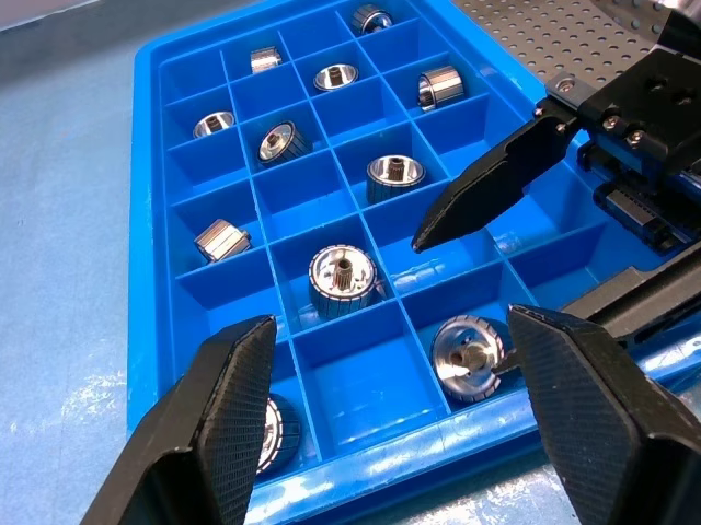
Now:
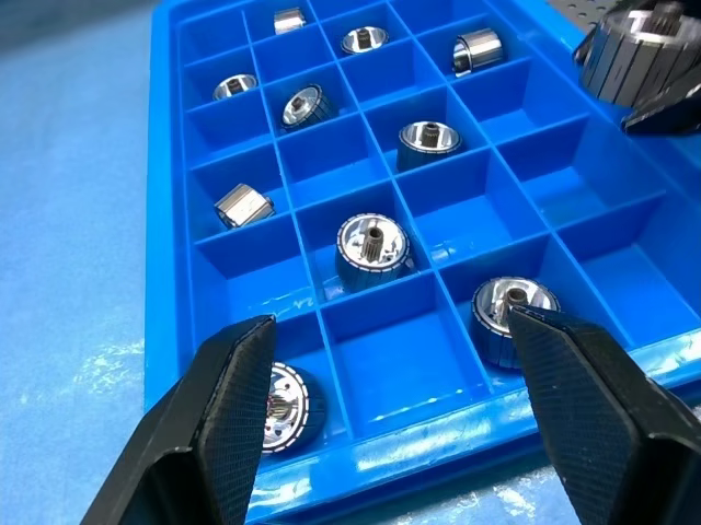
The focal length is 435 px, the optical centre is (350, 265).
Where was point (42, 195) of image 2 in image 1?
[29, 230]
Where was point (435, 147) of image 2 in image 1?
[400, 180]
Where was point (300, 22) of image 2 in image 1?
[275, 60]
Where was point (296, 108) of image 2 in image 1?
[271, 144]
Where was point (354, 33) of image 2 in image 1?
[326, 71]
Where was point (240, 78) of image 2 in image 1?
[219, 115]
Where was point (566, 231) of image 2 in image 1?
[519, 258]
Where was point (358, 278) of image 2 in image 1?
[329, 307]
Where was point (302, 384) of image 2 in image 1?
[276, 410]
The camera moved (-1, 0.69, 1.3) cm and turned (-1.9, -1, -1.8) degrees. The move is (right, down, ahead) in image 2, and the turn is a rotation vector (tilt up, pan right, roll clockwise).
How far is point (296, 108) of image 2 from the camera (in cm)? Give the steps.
In image 1: (271, 144)
Lens distortion: small
Corrected for the turn = (271, 144) rotated by (1.9, 1, 1.8) degrees = (282, 126)
Parallax in y = 126 - 108 = 18 px
Pixels from centre = 126 - 265 = -139 px
Depth = (focal length * move down - pixels from centre * move ahead) / parallax = (435 * 0.69 - (-139) * 1.3) / 18 = (300.15 - (-180.7)) / 18 = 480.85 / 18 = 26.7 cm
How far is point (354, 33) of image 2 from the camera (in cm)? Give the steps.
In image 1: (326, 71)
Lens distortion: small
Corrected for the turn = (326, 71) rotated by (1.9, 1, 1.8) degrees = (340, 53)
Parallax in y = 53 - 33 = 20 px
Pixels from centre = 53 - 265 = -212 px
Depth = (focal length * move down - pixels from centre * move ahead) / parallax = (435 * 0.69 - (-212) * 1.3) / 20 = (300.15 - (-275.6)) / 20 = 575.75 / 20 = 28.8 cm
